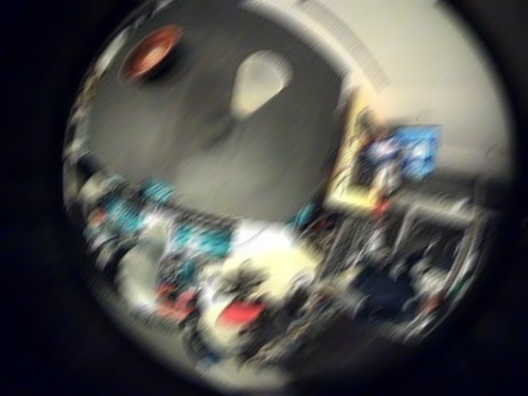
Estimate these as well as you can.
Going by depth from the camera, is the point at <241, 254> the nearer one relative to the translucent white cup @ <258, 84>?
no
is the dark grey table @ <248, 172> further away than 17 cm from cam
yes
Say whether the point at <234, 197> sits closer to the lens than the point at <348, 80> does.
yes
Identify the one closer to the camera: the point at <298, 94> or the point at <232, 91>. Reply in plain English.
The point at <232, 91>, I think.
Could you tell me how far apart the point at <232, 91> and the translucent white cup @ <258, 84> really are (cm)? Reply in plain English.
Roughly 18.4 cm.
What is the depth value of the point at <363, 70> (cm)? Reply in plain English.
55.2 cm or so.
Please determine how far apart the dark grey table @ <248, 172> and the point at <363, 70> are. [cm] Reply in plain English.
Close to 83.5 cm.
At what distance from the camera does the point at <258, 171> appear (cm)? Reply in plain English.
Around 38.6 cm.
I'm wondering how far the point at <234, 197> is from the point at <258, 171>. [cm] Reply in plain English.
It comes to 10.7 cm.
